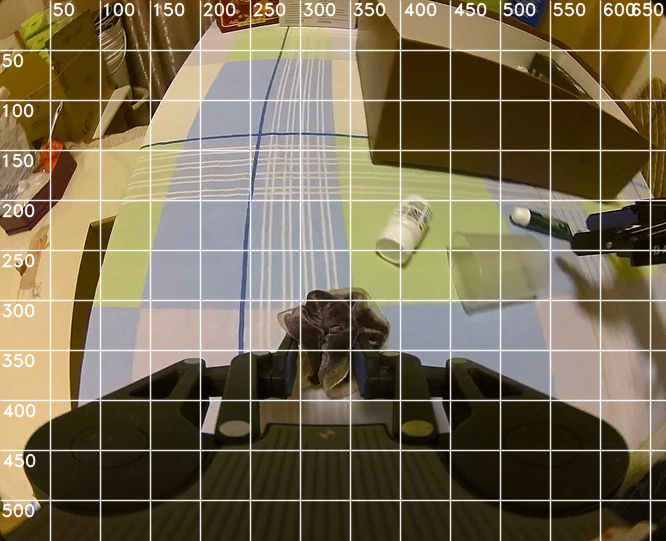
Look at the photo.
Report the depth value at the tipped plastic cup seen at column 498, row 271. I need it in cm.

Approx. 17.6 cm.

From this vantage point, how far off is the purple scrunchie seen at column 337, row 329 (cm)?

Approx. 14.4 cm.

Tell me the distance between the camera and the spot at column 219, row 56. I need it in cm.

Approx. 35.2 cm.

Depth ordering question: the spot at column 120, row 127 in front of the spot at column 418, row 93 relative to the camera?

No.

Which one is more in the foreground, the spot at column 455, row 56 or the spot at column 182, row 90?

The spot at column 455, row 56.

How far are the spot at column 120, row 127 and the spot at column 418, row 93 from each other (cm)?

Approx. 121.6 cm.

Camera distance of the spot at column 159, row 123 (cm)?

Approx. 27.8 cm.

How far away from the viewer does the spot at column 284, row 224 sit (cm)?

Approx. 22.6 cm.

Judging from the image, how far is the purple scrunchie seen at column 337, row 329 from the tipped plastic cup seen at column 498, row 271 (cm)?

Approx. 11.2 cm.

